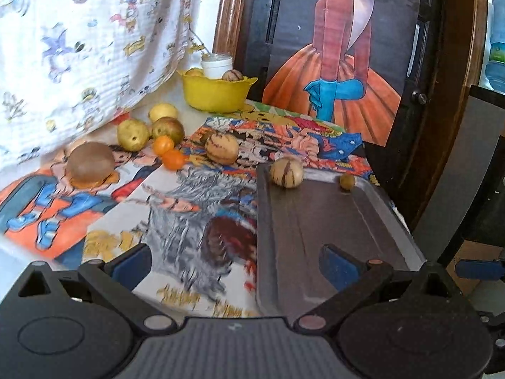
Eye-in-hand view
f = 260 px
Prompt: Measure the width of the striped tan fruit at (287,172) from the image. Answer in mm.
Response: approximately 49 millimeters

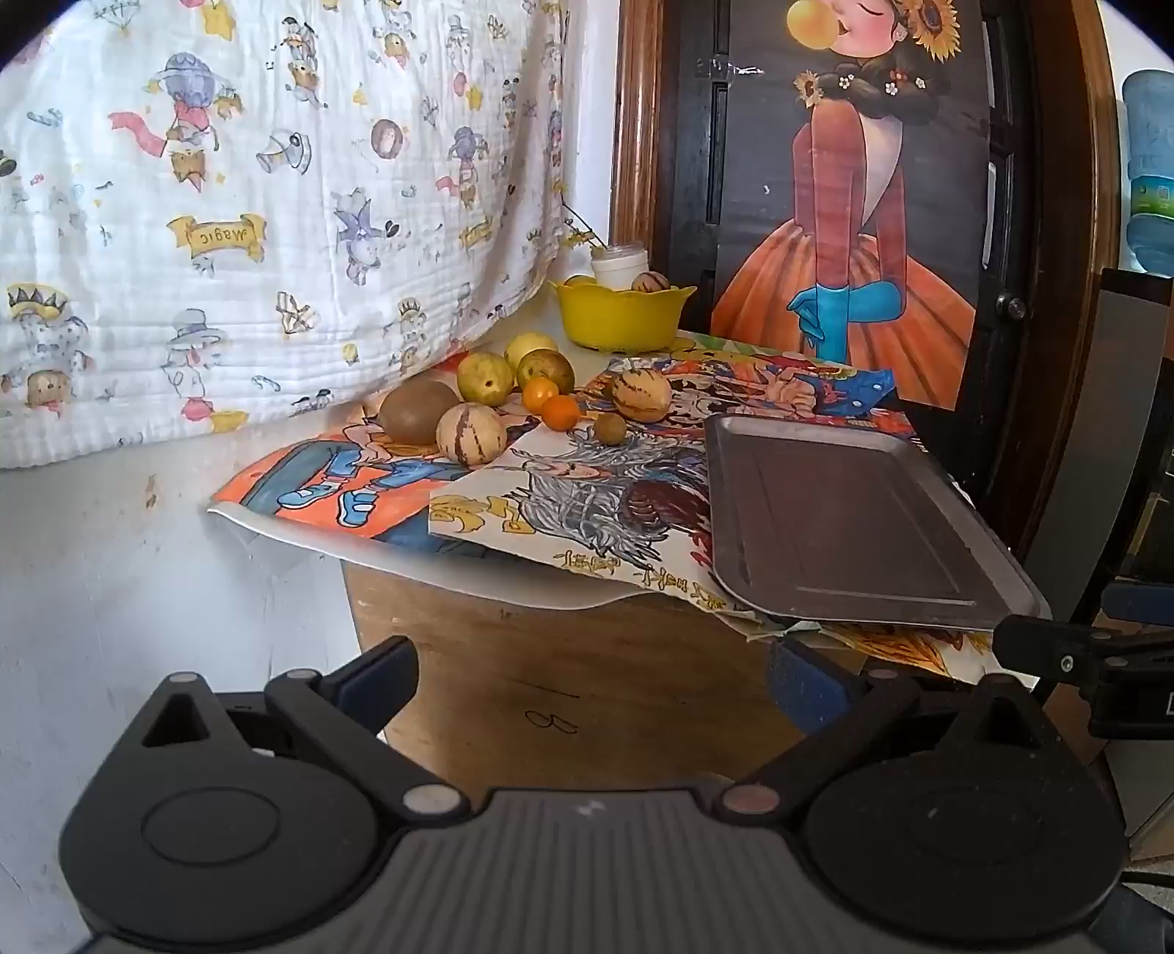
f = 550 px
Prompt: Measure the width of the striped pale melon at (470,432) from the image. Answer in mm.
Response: approximately 46 millimeters

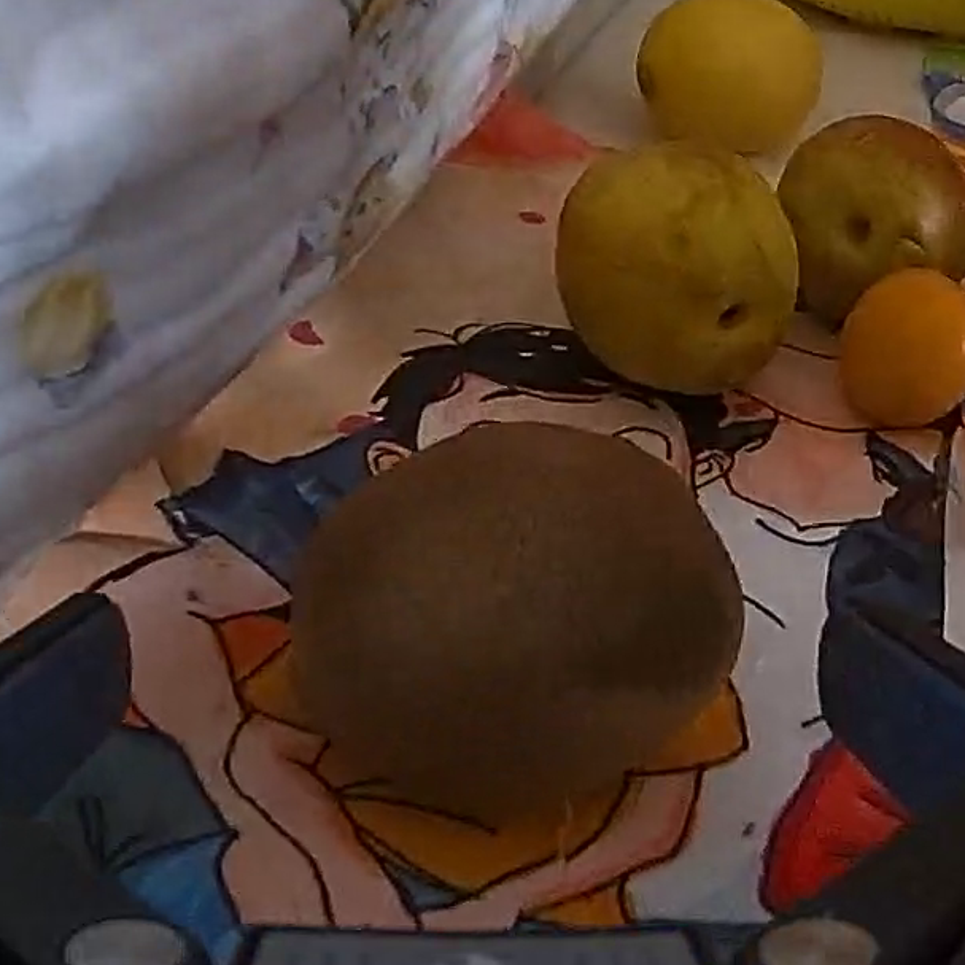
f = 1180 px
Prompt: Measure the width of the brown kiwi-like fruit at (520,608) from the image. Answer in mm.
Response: approximately 61 millimeters

